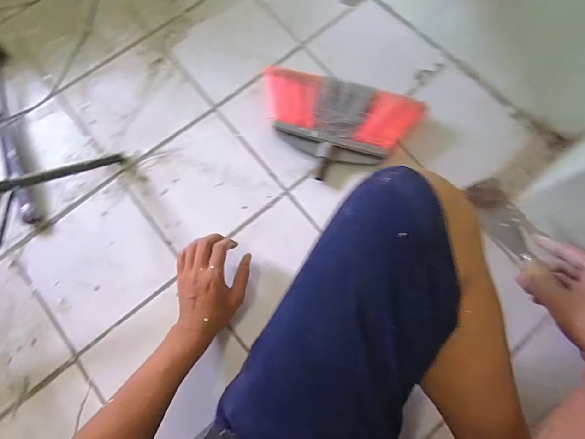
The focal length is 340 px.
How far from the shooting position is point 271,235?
1.925 ft

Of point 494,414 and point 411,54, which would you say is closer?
point 494,414

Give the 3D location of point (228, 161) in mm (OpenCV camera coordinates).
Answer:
(-115, -106, 622)

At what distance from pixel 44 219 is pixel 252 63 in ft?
1.563

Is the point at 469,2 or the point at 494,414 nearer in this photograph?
the point at 494,414

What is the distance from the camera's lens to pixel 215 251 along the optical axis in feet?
1.630

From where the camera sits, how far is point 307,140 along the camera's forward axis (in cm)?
60.4

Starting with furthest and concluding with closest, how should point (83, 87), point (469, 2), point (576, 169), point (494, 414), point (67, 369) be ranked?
point (83, 87) → point (469, 2) → point (67, 369) → point (576, 169) → point (494, 414)

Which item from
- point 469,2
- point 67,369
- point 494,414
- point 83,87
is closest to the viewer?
point 494,414

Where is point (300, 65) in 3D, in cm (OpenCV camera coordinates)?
(1.6, -30.6, 68.0)

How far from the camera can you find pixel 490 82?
60.1cm

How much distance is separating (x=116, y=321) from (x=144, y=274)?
0.084 metres

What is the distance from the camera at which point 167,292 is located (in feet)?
1.879

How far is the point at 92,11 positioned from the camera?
709 mm

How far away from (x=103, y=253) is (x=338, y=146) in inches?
17.26

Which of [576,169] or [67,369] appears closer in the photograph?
[576,169]

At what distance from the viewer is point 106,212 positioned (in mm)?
600

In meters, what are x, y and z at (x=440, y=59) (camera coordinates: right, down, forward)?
(0.282, -0.305, 0.655)

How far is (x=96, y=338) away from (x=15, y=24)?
26.29 inches

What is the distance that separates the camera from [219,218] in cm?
60.2

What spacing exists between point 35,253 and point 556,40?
889mm

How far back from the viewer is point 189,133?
2.096ft

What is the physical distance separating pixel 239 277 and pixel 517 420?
387mm
